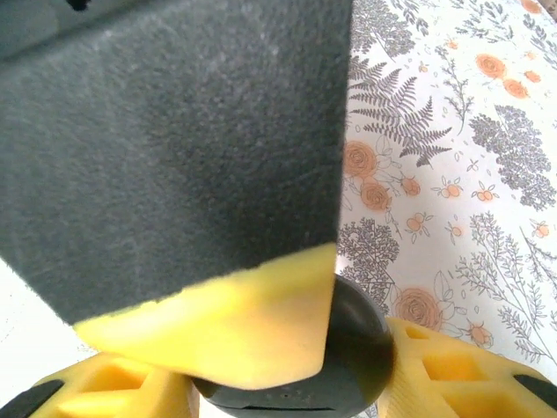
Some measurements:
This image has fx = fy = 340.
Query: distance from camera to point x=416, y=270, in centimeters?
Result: The depth is 29.3 cm.
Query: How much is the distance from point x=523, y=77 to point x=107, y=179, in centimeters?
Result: Straight line: 51.7 cm.
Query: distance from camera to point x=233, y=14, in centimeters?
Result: 3.4 cm from the camera.
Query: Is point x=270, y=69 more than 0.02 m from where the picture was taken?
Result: yep
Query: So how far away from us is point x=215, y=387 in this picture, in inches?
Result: Roughly 2.9 in from the viewpoint.
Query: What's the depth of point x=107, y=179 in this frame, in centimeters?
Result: 4.1 cm or so.
